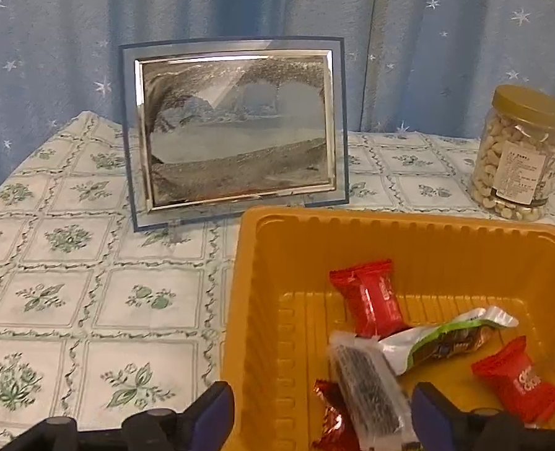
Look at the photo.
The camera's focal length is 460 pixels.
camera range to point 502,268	0.353 meters
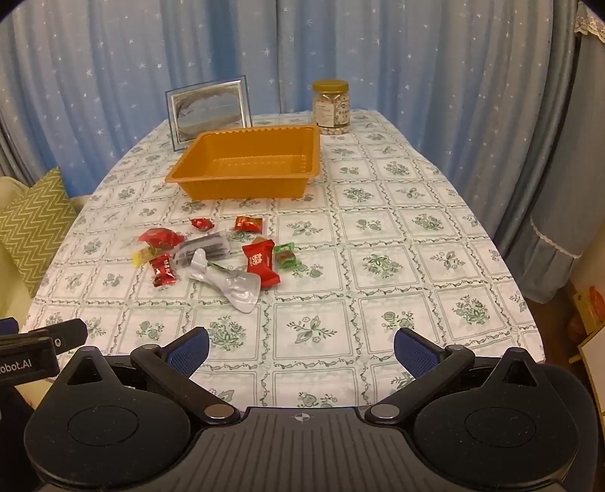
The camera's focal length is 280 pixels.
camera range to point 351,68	0.777 meters
